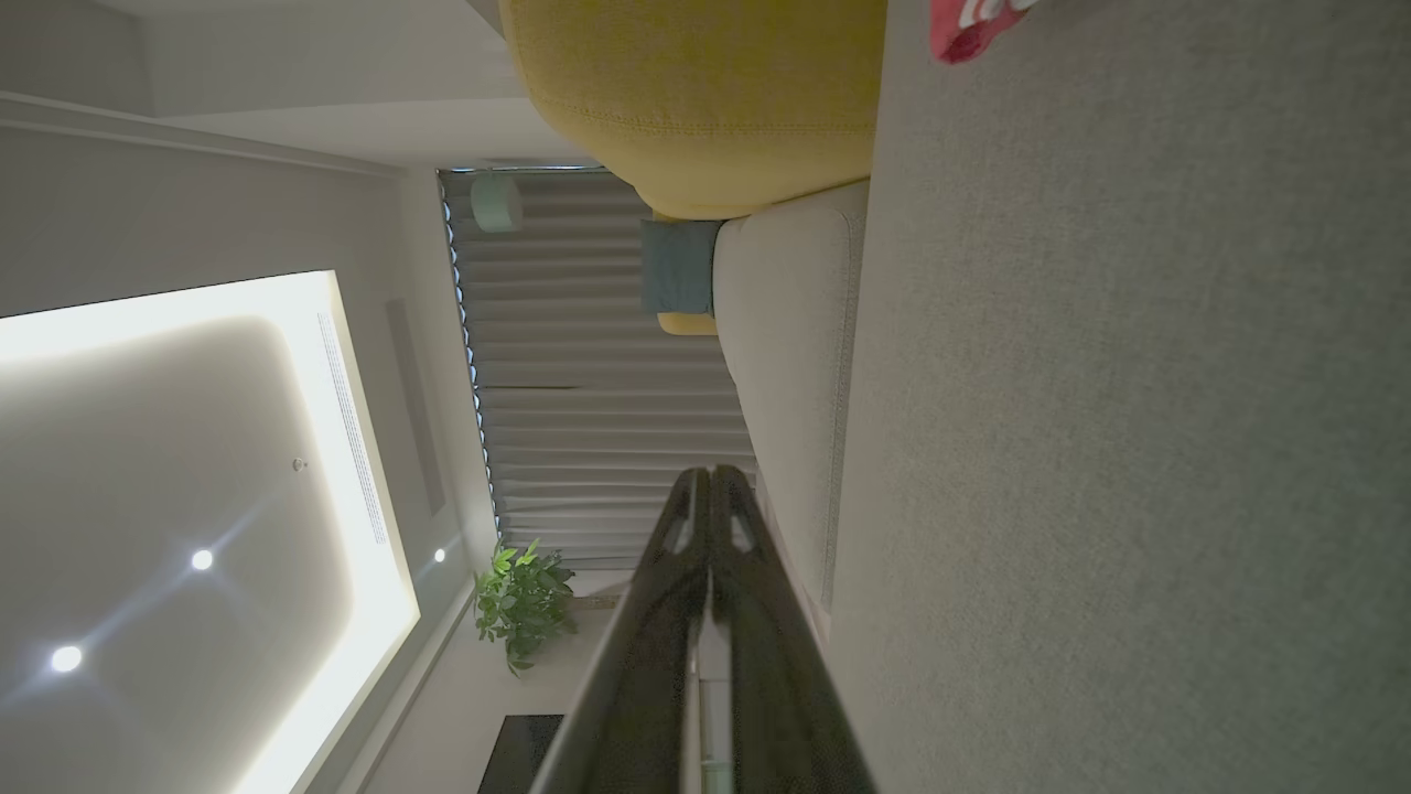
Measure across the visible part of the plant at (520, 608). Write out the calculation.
True size ≈ 56.4 cm
Edge pixels: (480, 610), (567, 606)
Apparent size = √((567 - 480)² + (610 - 606)²) = 87 px
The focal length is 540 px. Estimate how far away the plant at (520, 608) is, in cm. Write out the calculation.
Depth = focal length · true size / apparent size = 540 · 56.4 / 87 = 350.1 cm
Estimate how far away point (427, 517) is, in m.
3.82
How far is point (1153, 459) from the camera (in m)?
0.14
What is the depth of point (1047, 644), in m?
0.18
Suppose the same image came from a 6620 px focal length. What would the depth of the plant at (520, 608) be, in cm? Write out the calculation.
Depth = focal length · true size / apparent size = 6620 · 56.4 / 87 = 4291.6 cm
